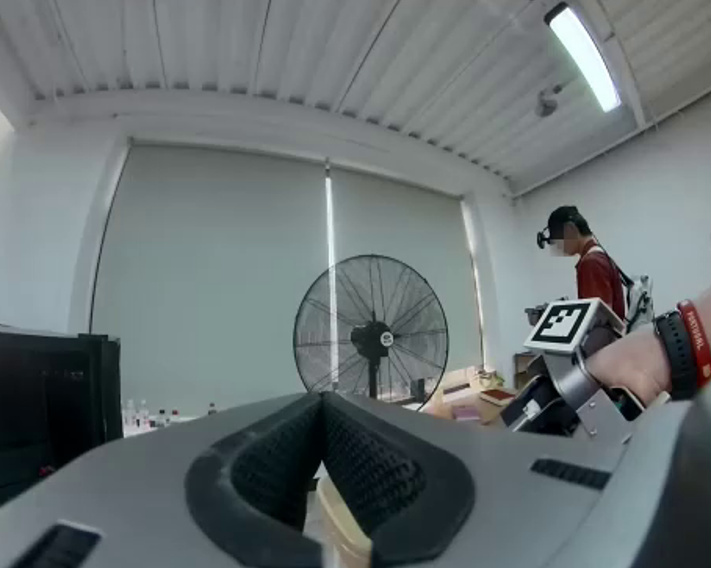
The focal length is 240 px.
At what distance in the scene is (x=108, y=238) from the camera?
121.6 cm

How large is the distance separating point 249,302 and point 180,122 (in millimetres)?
1703

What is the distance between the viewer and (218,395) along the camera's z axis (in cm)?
140.7

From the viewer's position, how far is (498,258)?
8.830 feet

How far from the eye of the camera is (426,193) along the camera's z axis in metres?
2.690

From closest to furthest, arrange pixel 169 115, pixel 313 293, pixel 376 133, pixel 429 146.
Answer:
1. pixel 313 293
2. pixel 169 115
3. pixel 376 133
4. pixel 429 146

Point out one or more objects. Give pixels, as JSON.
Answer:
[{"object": "dark box", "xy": [32, 407]}, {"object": "beige container", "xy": [345, 526]}]

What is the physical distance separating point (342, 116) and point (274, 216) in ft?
3.960

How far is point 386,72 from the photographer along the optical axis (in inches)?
62.15

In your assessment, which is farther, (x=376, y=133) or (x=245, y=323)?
(x=376, y=133)

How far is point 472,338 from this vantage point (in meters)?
2.574

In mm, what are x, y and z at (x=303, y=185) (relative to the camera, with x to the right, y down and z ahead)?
(-468, -915, 2047)

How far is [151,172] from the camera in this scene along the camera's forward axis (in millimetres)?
1444

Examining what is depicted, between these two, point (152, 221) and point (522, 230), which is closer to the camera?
point (152, 221)

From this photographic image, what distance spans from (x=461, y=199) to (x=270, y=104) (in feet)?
8.203

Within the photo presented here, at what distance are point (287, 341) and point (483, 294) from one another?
2255mm

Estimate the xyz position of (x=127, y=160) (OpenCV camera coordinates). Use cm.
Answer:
(-193.4, -109.2, 135.1)

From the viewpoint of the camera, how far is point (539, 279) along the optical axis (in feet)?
9.656
